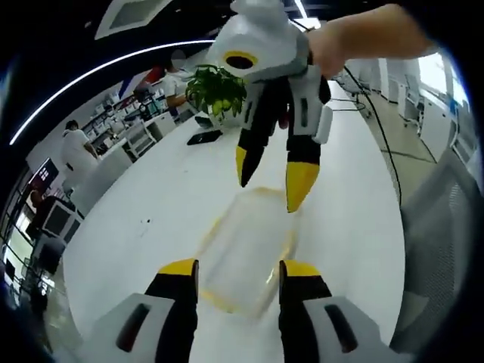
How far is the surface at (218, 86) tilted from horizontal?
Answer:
around 83 degrees
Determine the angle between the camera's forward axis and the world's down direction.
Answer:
around 52 degrees
